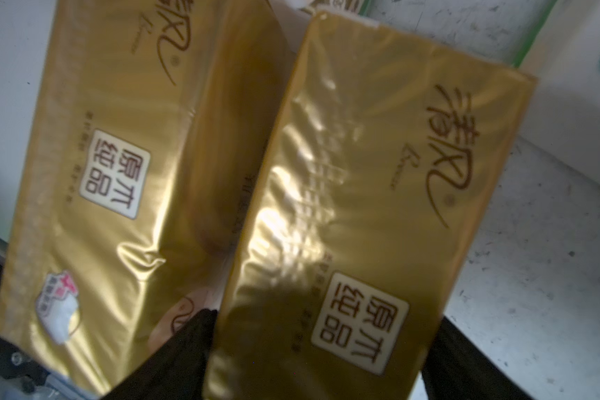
How should I move, left or right, to get my gripper in line with the gold tissue pack near x=394, y=132? Tell me briefly.
Right.

What's the vertical misalignment between the gripper heading and the gold tissue pack near x=394, y=132, seen in the wrist cam? (in inches) Answer in a sentence.
You need 2.8in up.

